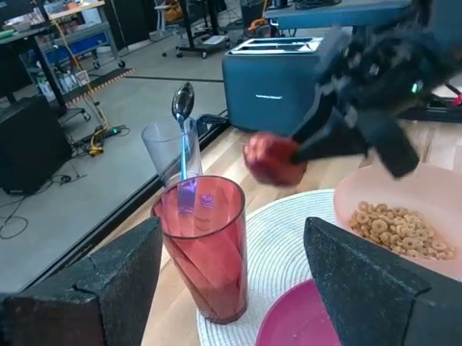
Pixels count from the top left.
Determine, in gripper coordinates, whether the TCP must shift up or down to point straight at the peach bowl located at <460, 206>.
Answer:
For pointing at the peach bowl located at <460, 206>, the required vertical shift in the gripper's frame is down.
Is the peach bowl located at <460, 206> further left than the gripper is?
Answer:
Nope.
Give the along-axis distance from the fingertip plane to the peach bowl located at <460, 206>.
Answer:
Ignoring sideways offset, the peach bowl located at <460, 206> is ahead of the fingertips along the tool axis by 25.2 centimetres.
